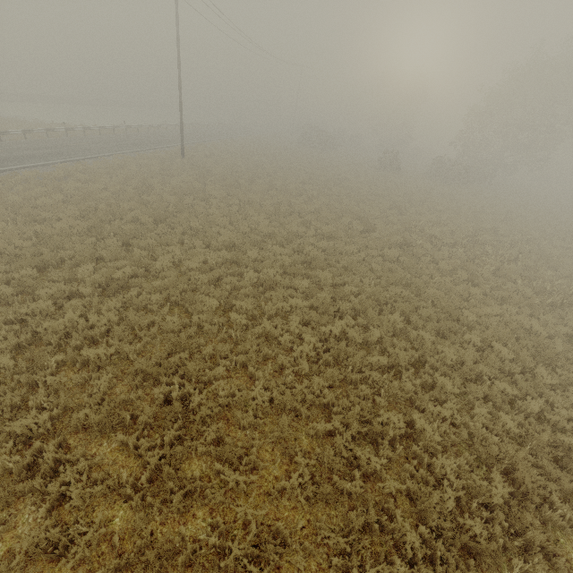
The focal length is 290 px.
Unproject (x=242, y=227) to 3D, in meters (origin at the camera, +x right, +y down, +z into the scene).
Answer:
(-2.26, -3.00, 14.63)

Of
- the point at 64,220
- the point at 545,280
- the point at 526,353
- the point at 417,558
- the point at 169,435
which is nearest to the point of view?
the point at 417,558

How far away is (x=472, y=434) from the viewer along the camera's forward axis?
269 inches

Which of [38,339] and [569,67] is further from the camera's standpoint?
[569,67]

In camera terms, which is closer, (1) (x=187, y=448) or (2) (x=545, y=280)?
(1) (x=187, y=448)

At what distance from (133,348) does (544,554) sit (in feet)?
30.4

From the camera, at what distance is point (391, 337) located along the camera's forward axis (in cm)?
955

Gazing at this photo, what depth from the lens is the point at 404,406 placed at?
7281 mm

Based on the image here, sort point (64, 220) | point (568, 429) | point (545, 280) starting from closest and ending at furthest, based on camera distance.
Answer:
point (568, 429) < point (64, 220) < point (545, 280)

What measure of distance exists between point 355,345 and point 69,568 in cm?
748

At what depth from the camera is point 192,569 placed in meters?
4.30

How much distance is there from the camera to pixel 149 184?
18719 millimetres

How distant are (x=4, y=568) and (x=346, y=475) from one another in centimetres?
535

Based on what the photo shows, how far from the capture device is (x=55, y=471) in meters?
5.05

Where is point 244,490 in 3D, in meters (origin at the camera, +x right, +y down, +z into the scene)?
(-0.70, 3.43, 4.83)

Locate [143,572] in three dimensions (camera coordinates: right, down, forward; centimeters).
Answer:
(-210, 421, 421)

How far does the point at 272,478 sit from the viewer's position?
18.0ft

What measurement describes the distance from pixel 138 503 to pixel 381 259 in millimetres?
12617

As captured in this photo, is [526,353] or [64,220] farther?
[64,220]

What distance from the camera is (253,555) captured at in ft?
14.5

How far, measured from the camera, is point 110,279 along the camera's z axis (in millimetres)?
9570

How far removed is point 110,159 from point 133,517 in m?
26.3
